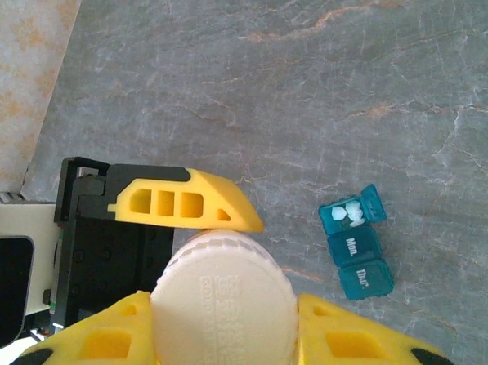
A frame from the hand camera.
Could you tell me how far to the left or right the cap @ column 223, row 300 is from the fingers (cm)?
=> left by 0.2 cm
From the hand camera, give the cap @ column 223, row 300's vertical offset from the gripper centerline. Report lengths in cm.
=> up by 1.4 cm
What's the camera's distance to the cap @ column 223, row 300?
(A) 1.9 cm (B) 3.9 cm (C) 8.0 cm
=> C
